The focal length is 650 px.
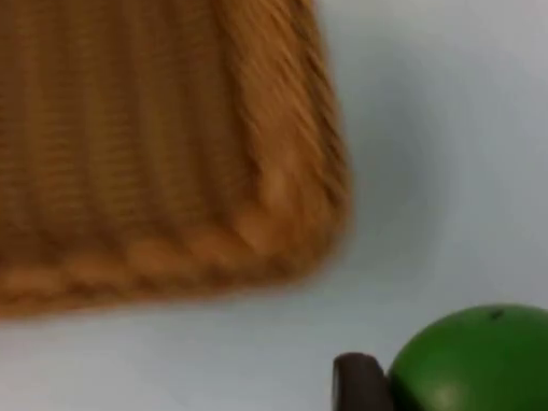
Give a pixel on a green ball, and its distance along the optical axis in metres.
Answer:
(497, 386), 0.093 metres

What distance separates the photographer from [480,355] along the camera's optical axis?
0.097 m

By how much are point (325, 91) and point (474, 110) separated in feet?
0.317

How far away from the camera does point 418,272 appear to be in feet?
0.981

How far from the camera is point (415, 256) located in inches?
11.84

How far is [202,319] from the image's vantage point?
11.30 inches

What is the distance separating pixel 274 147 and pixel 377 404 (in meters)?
0.201

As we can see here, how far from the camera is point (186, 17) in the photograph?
0.310m

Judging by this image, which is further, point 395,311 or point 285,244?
point 395,311

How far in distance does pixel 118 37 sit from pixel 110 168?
64 millimetres

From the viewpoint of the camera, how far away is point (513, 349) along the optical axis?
0.096 metres

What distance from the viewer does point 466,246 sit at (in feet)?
0.996

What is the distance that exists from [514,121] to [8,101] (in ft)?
0.771

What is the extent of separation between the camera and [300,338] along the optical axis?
28.8 cm

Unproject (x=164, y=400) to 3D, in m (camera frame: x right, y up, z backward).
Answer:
(-0.047, -0.083, -0.277)

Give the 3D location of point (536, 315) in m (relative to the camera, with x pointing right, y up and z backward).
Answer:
(0.040, -0.017, -0.103)

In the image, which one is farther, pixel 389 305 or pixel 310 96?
pixel 389 305

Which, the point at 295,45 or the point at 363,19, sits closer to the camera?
the point at 295,45
